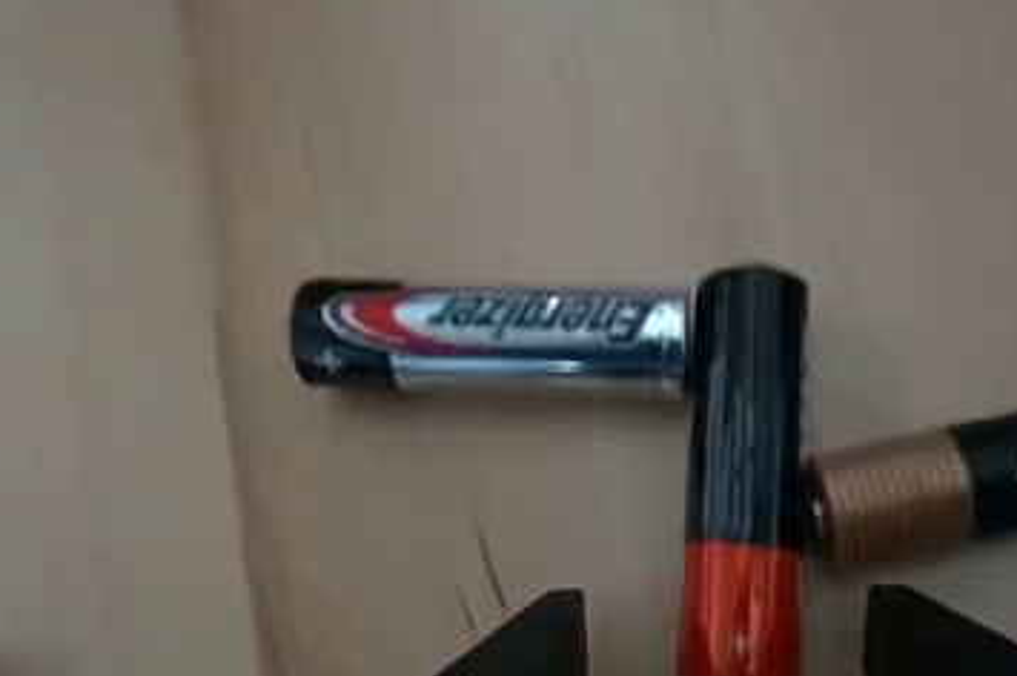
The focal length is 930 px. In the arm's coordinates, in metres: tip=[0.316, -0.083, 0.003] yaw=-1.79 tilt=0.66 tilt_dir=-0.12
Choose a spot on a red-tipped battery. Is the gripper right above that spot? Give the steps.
Red-tipped battery: at (743, 479)
Where the gripper would land: (730, 628)
Gap right in the image ≈ 0.002 m
Gap up in the image ≈ 0.016 m
Image right, in the arm's axes = (cos(yaw), sin(yaw)) = (cos(-1.79), sin(-1.79)) = (-0.217, -0.976)
Image up, in the arm's axes = (-sin(yaw), cos(yaw)) = (0.976, -0.217)
Move = gap right · image right + gap up · image up = 0.002 · (-0.217, -0.976) + 0.016 · (0.976, -0.217) = (0.015, -0.005) m
New position = tip + move = (0.316, -0.083) + (0.015, -0.005) = (0.331, -0.088) m
Distance to move = √(0.015² + (-0.005)²) = 0.016 m
Lined up (within 0.02 m)? 0.016 < 0.02, so yes
